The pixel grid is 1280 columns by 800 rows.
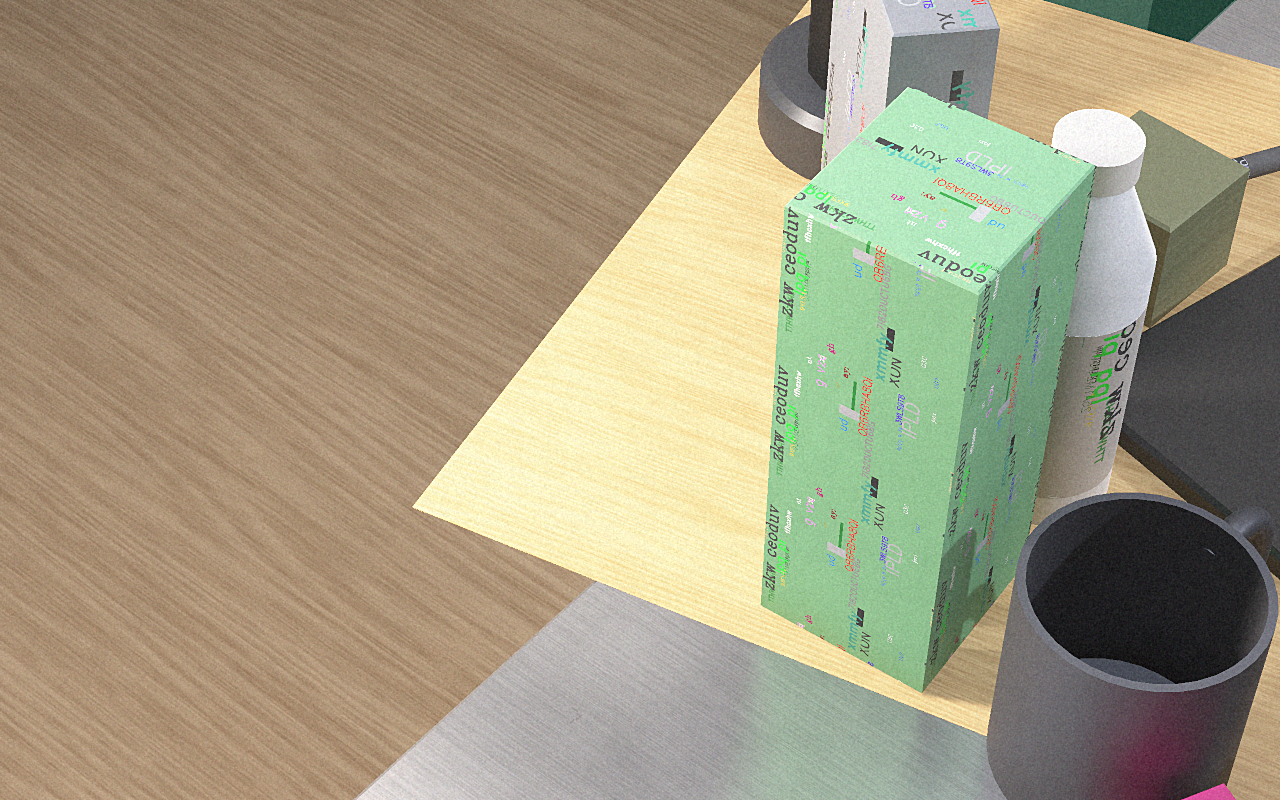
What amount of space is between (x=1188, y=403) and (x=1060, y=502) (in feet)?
0.247

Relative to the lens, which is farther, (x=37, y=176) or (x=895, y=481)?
(x=37, y=176)

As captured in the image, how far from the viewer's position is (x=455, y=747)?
2.606 feet

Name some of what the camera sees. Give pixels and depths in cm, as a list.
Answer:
- box (916, 378): 71.3 cm

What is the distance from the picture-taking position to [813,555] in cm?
79.9

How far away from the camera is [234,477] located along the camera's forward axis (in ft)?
6.540

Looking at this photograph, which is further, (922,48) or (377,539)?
(377,539)

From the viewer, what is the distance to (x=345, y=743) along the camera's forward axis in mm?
1799

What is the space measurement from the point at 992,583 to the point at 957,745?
2.46 inches

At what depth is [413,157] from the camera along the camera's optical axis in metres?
2.291

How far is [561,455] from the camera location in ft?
2.916

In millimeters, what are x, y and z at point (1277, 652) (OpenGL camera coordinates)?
(224, -89, -823)

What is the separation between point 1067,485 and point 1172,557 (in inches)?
3.28

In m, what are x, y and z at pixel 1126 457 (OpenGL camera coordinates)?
(0.185, -0.022, -0.889)

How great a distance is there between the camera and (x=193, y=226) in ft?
7.282

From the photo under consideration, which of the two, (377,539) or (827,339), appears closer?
(827,339)

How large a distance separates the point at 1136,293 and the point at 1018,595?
0.125 metres

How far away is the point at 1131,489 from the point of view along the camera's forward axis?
87.7 cm
